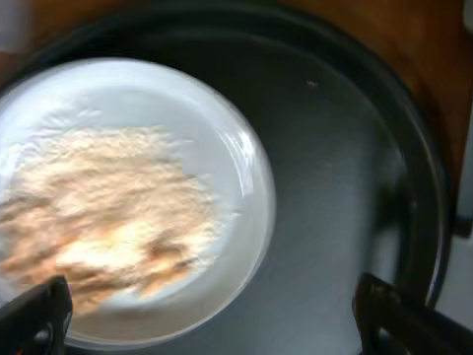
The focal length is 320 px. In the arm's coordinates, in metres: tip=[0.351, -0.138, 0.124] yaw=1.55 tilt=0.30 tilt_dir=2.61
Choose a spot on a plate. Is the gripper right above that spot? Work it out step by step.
Plate: pixel (245, 187)
Spot straight below the gripper: (186, 192)
Offset right in the image ~ 0.041 m
Offset up in the image ~ 0.002 m
Image right, in the arm's axes = (cos(yaw), sin(yaw)) = (cos(1.55), sin(1.55)) = (0.021, 1.000)
Image up, in the arm's axes = (-sin(yaw), cos(yaw)) = (-1.000, 0.021)
Move = offset right * image right + offset up * image up = 0.041 * (0.021, 1.000) + 0.002 * (-1.000, 0.021) = (-0.001, 0.041) m
Goal = tip + move = (0.351, -0.138) + (-0.001, 0.041) = (0.350, -0.097) m
Length of the move = sqrt((-0.001)**2 + 0.041**2) = 0.041 m
Lined up (within 0.02 m)? 0.041 >= 0.02, so no
